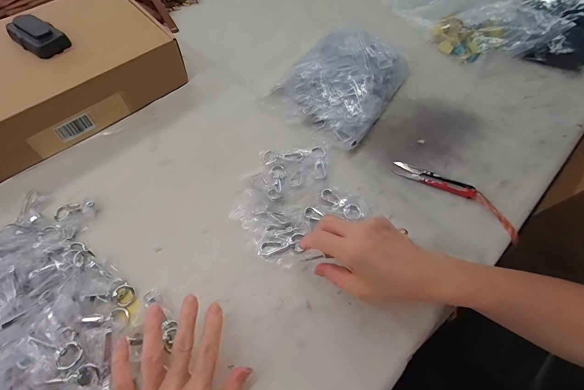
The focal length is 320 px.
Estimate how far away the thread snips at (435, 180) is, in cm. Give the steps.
Endpoints: (393, 165), (476, 194)
Physical span ≈ 12.1 cm
Apparent span = √((476 − 393)² + (194 − 165)²) = 88 px
Depth = focal length × physical span / apparent span = 320 × 12.1 / 88 = 44.0 cm
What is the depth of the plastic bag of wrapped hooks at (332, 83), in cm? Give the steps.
Endpoints: (373, 37), (305, 126)
Physical span ≈ 18.8 cm
Apparent span = √((373 − 305)² + (126 − 37)²) = 112 px
Depth = focal length × physical span / apparent span = 320 × 18.8 / 112 = 53.7 cm
